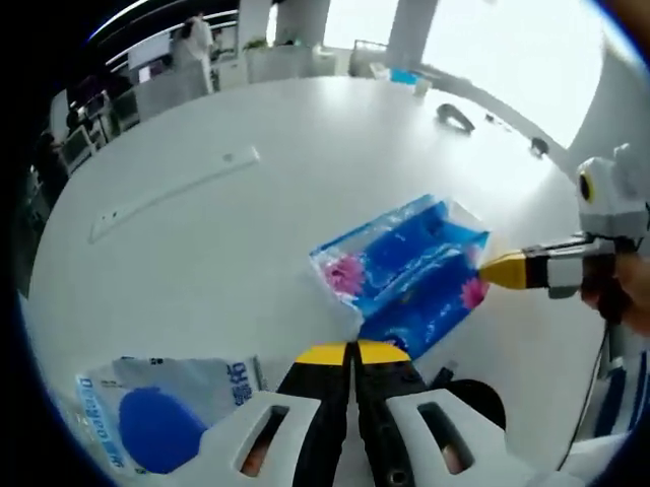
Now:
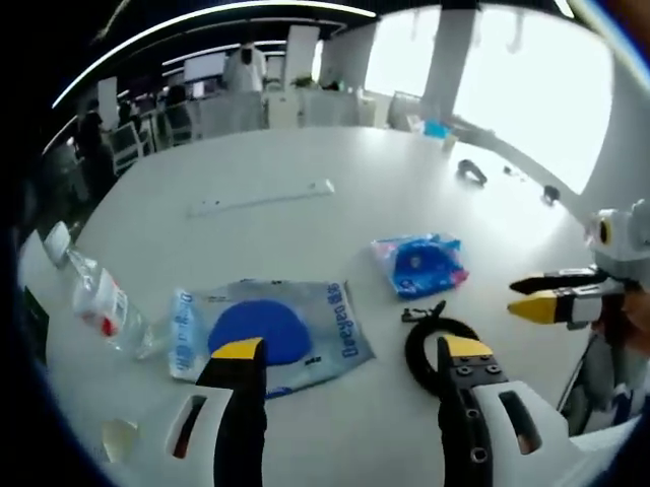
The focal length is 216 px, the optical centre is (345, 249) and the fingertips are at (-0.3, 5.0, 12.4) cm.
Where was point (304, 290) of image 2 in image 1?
[194, 371]
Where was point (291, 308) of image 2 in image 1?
[182, 402]
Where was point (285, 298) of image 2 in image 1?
[175, 384]
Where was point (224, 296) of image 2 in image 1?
[115, 381]
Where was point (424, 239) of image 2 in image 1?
[389, 220]
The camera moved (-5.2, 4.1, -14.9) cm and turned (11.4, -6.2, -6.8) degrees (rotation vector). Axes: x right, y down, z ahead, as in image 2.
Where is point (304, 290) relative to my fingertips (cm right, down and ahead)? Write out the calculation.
In image 1: (194, 371)
Lens distortion: too large to triangulate
Depth: about 24.1 cm
Right of the camera: about -4.7 cm
Down from the camera: about 4.8 cm
Offset = (right, down, depth) - fingertips = (-4.7, 4.8, 24.1) - (-0.3, 5.0, 12.4) = (-4.4, -0.2, 11.7) cm
If I closed now, would that point be between the fingertips? no
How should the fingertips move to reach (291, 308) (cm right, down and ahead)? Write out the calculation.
In image 1: (182, 402)
Lens distortion: too large to triangulate
Depth: about 22.4 cm
Right of the camera: about -5.8 cm
Down from the camera: about 6.5 cm
Offset = (right, down, depth) - fingertips = (-5.8, 6.5, 22.4) - (-0.3, 5.0, 12.4) = (-5.5, 1.5, 10.0) cm
If I closed now, would that point be between the fingertips? no
